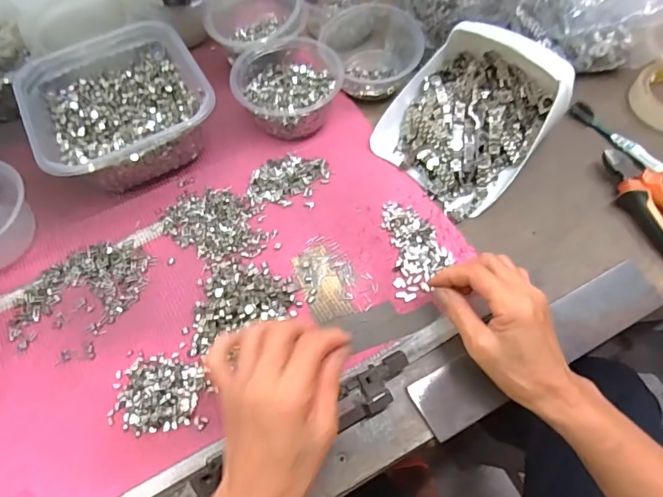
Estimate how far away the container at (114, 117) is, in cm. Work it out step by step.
Edge pixels: (29, 144), (208, 79)
Actual size ~ 20.4 cm
Size in the image = sqrt((208 - 29)**2 + (144 - 79)**2) = 190 px
Focal length ~ 450 px
Depth = focal length * actual size / size in the image = 450 * 20.4 / 190 = 48.3 cm
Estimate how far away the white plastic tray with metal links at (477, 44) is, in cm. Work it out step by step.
Edge pixels: (503, 28), (397, 167)
Actual size ~ 18.3 cm
Size in the image = sqrt((503 - 397)**2 + (167 - 28)**2) = 175 px
Depth = focal length * actual size / size in the image = 450 * 18.3 / 175 = 47.1 cm
